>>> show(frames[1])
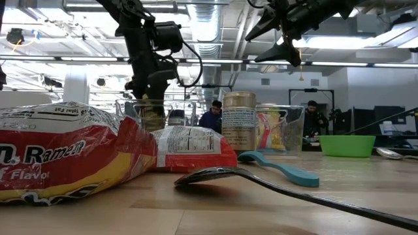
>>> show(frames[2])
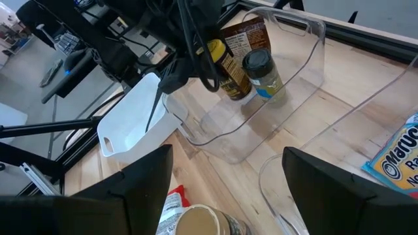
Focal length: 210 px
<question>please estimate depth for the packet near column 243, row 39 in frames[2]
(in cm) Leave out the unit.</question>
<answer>37.1</answer>
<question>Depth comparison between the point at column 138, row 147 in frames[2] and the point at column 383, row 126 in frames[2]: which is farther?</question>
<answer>point at column 138, row 147 in frames[2]</answer>
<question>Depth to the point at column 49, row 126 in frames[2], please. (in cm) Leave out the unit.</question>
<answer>56.1</answer>
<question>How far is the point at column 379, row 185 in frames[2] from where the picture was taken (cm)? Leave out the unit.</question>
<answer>6.6</answer>
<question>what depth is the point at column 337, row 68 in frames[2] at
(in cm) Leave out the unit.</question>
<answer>36.3</answer>
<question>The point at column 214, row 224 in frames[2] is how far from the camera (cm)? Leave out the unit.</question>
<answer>22.2</answer>
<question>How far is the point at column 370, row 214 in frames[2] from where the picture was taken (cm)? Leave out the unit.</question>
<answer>5.6</answer>
